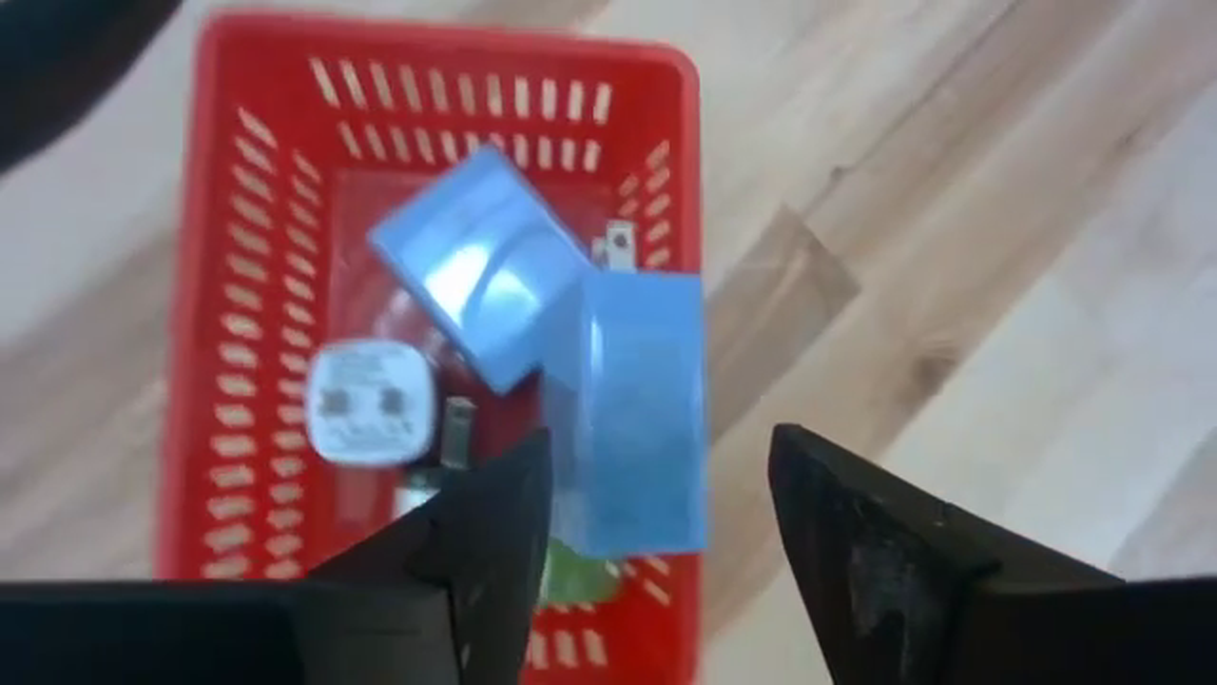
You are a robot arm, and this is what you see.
**Question:** the white plug adapter at <373, 404> how wide
(a) 0.4 centimeters (b) 3.1 centimeters (c) 1.5 centimeters (d) 0.7 centimeters
**Answer:** (b) 3.1 centimeters

**Question:** Where along the depth axis is the white plug adapter at <373, 404>, counting from the camera?
(a) 96.4 centimeters (b) 14.9 centimeters (c) 27.8 centimeters (d) 51.8 centimeters
**Answer:** (b) 14.9 centimeters

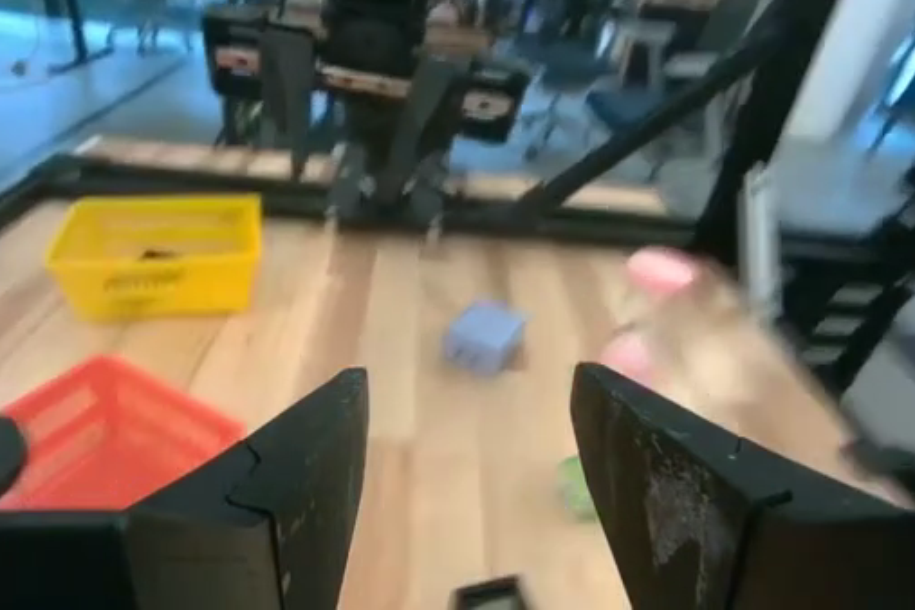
**Question:** the blue block at <486, 336> how wide
(a) 5.8 centimeters (b) 10.8 centimeters
**Answer:** (a) 5.8 centimeters

**Question:** Where along the depth axis is the blue block at <486, 336>, counting from the camera?
(a) 44.0 centimeters (b) 69.7 centimeters
**Answer:** (a) 44.0 centimeters

